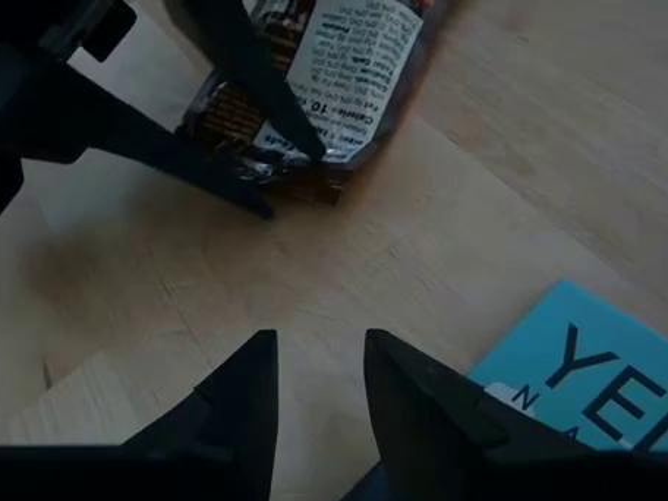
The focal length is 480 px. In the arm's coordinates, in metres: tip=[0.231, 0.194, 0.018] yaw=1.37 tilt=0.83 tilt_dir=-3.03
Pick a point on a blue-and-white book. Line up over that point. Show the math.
Blue-and-white book: pixel (582, 366)
Where the gripper would land: (341, 368)
Offset right in the picture ≈ 0.057 m
Offset up in the picture ≈ -0.005 m
Picture right, in the arm's axes = (cos(yaw), sin(yaw)) = (cos(1.37), sin(1.37)) = (0.199, 0.980)
Picture up, in the arm's axes = (-sin(yaw), cos(yaw)) = (-0.980, 0.199)
Move = offset right × picture right + offset up × picture up = 0.057 × (0.199, 0.980) + (-0.005) × (-0.980, 0.199) = (0.016, 0.055) m
Target = tip + move = (0.231, 0.194) + (0.016, 0.055) = (0.247, 0.249) m
Distance to move = √(0.016² + 0.055²) = 0.057 m
Lined up before moving (within 0.02 m)? 0.057 ≥ 0.02, so no
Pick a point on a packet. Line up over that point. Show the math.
Packet: pixel (347, 44)
Where the gripper would land: (341, 368)
Offset right in the picture ≈ 0.011 m
Offset up in the picture ≈ 0.106 m
Picture right, in the arm's axes = (cos(yaw), sin(yaw)) = (cos(1.37), sin(1.37)) = (0.199, 0.980)
Picture up, in the arm's axes = (-sin(yaw), cos(yaw)) = (-0.980, 0.199)
Move = offset right × picture right + offset up × picture up = 0.011 × (0.199, 0.980) + 0.106 × (-0.980, 0.199) = (-0.102, 0.032) m
Target = tip + move = (0.231, 0.194) + (-0.102, 0.032) = (0.129, 0.226) m
Distance to move = √((-0.102)² + 0.032²) = 0.107 m
Lined up before moving (within 0.02 m)? 0.107 ≥ 0.02, so no
